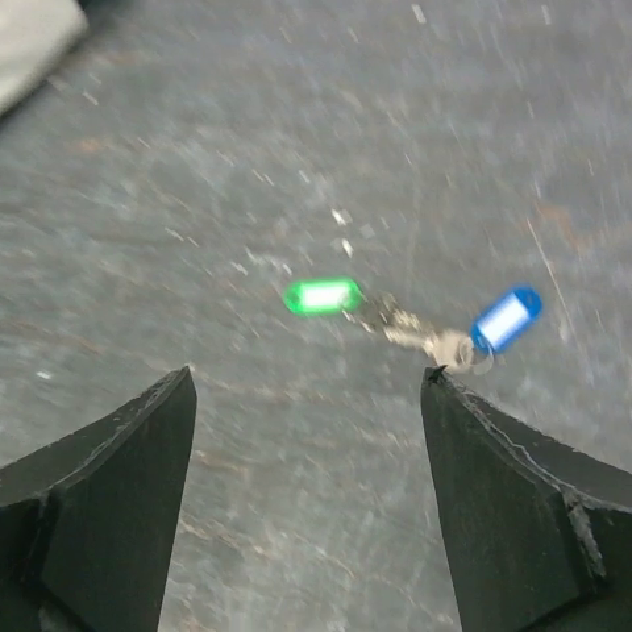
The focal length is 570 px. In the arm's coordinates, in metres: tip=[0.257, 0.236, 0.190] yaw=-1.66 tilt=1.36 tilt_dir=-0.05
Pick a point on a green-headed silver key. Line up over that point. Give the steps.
Green-headed silver key: pixel (321, 295)
Spot straight below the gripper: (375, 495)
Gap right in the image ≈ -0.027 m
Gap up in the image ≈ 0.123 m
Image right, in the arm's axes = (cos(yaw), sin(yaw)) = (cos(-1.66), sin(-1.66)) = (-0.089, -0.996)
Image up, in the arm's axes = (-sin(yaw), cos(yaw)) = (0.996, -0.089)
Move = gap right * image right + gap up * image up = -0.027 * (-0.089, -0.996) + 0.123 * (0.996, -0.089) = (0.125, 0.016) m
Goal = tip + move = (0.257, 0.236) + (0.125, 0.016) = (0.382, 0.252) m
Length of the move = sqrt(0.125^2 + 0.016^2) = 0.126 m
Lined up to begin with (within 0.02 m)? 0.126 >= 0.02, so no
